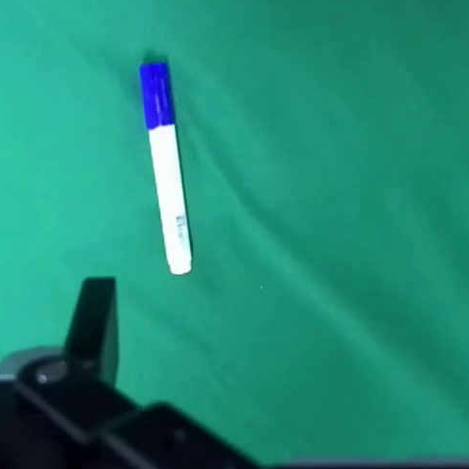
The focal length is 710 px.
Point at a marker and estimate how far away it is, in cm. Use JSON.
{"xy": [155, 72], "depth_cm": 41.4}
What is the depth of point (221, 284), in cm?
46.7
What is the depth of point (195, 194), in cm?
44.8
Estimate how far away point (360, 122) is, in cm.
43.3
